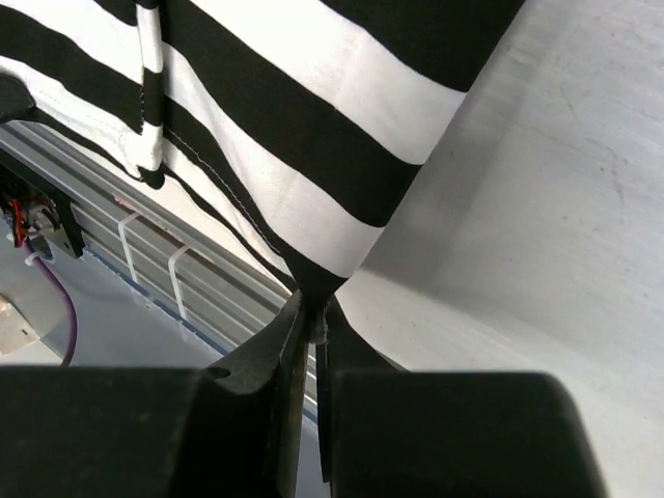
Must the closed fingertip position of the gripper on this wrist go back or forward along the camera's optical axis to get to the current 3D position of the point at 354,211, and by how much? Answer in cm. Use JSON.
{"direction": "back", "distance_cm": 3.9}

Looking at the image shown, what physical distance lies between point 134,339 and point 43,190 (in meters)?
0.179

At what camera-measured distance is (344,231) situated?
4.52 inches

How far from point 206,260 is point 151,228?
0.177 feet

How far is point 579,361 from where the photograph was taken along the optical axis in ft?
0.425

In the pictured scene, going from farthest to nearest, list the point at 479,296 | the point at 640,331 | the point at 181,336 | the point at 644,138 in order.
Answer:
the point at 181,336
the point at 479,296
the point at 640,331
the point at 644,138

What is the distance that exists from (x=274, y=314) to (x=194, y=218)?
0.226ft

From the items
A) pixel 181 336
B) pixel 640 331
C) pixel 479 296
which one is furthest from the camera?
pixel 181 336

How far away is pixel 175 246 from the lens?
259mm

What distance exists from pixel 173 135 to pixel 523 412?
5.95 inches

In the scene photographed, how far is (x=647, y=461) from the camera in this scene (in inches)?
5.41

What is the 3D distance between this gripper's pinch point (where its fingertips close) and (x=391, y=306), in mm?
34

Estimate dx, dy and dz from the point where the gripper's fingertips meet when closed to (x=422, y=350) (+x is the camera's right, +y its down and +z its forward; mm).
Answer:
(44, 23, 20)

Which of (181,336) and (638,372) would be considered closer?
(638,372)

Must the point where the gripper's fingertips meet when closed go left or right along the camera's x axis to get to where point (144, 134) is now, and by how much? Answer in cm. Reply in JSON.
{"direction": "left", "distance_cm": 6.3}

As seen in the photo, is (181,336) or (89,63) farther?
(181,336)

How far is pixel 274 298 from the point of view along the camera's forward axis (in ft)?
0.730

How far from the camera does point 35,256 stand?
421 millimetres

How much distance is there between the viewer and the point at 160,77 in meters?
0.134

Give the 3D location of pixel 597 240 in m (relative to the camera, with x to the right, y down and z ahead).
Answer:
(0.069, -0.004, 0.105)

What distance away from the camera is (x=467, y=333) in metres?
0.150

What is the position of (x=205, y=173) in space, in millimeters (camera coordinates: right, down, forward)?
(-47, -30, 149)

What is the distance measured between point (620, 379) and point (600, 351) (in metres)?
0.012

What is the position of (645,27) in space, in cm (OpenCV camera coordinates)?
(6.0, -4.4, 7.8)

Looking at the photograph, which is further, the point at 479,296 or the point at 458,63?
the point at 479,296

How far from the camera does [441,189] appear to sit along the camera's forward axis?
12.2cm

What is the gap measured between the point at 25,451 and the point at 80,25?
0.158 metres
